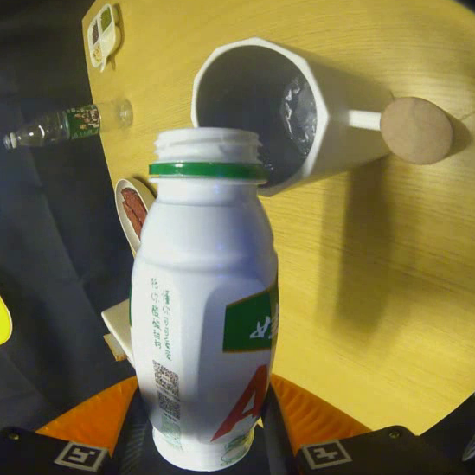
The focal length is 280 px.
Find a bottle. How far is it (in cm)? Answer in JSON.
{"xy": [206, 258], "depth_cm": 8.1}
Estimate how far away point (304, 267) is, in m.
0.291
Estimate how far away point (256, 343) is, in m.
0.093
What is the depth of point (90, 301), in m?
0.785
